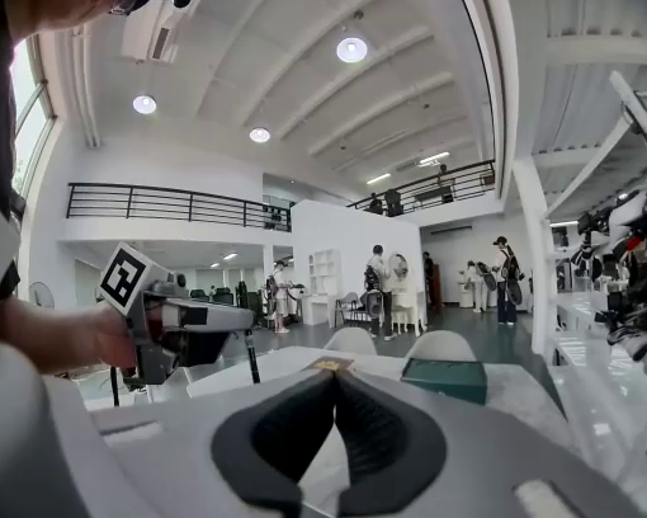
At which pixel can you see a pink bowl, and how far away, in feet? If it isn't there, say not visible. not visible
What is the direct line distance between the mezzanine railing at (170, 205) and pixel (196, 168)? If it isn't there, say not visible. About 4.6ft.
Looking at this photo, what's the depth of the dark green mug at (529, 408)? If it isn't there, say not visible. not visible
